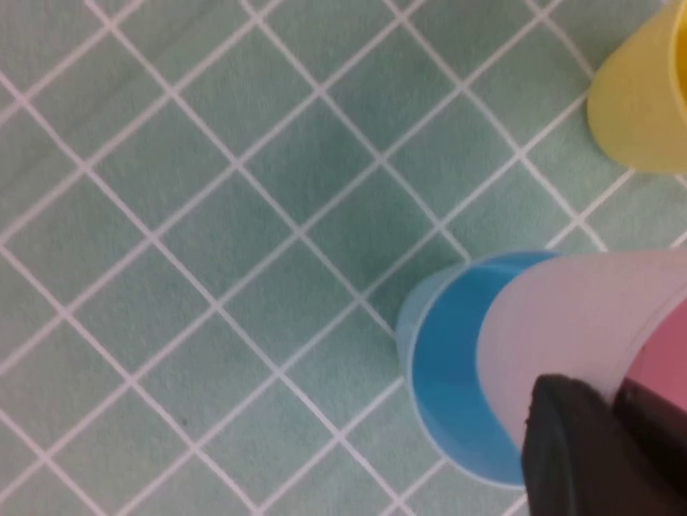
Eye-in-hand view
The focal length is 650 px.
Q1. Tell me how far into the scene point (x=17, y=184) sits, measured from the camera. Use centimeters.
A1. 28.8 cm

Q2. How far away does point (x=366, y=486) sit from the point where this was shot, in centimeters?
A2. 29.2 cm

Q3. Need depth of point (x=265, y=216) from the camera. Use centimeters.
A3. 28.9 cm

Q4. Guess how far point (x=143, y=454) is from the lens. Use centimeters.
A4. 29.1 cm

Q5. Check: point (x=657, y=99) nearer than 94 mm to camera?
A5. No

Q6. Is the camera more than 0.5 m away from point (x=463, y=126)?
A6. No

